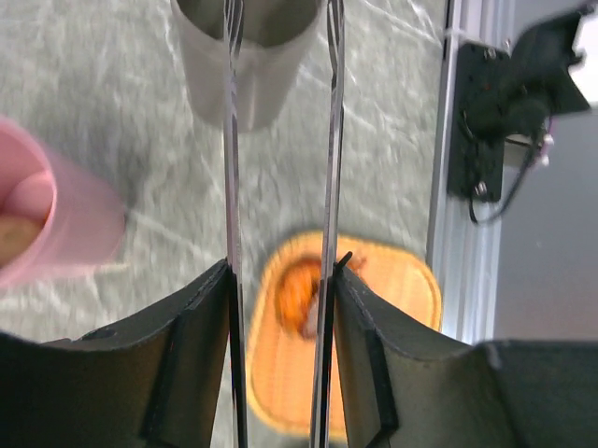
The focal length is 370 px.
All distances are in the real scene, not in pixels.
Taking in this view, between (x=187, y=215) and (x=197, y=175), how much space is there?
0.140 ft

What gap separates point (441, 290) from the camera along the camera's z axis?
423mm

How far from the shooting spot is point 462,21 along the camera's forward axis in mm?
459

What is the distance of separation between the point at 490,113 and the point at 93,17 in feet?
1.392

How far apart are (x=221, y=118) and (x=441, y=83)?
10.92 inches

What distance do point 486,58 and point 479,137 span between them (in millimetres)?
110

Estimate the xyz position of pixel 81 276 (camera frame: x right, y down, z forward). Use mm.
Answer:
(-205, 48, 344)

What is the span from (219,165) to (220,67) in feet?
0.455

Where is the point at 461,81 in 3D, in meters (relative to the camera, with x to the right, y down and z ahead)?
(0.199, -0.176, 0.441)

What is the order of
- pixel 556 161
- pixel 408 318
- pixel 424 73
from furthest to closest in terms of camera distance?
pixel 556 161 → pixel 424 73 → pixel 408 318

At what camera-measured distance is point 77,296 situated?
34.1 cm

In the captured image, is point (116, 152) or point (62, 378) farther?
point (116, 152)

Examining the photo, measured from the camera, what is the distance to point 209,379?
10.9cm

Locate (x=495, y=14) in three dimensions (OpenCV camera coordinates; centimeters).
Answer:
(25.8, -27.6, 47.1)

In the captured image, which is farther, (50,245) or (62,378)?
(50,245)

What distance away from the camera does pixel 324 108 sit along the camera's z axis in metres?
0.411

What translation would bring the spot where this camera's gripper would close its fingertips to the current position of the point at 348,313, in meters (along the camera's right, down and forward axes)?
(0.020, 0.006, -0.049)

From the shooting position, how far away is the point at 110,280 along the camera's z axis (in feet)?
1.145

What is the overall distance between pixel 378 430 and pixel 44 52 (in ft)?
1.443

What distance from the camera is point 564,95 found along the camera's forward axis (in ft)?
1.030

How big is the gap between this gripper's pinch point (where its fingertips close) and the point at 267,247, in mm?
236

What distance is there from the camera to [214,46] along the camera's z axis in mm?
233

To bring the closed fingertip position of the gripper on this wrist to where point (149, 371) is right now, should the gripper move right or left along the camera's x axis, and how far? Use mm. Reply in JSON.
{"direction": "left", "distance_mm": 21}

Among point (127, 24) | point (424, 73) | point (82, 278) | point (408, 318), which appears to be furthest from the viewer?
point (424, 73)

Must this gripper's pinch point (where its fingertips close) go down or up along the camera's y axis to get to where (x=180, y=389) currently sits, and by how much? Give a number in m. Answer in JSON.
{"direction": "down", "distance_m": 0.019}

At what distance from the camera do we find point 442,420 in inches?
1.76

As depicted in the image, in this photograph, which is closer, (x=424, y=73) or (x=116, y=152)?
(x=116, y=152)
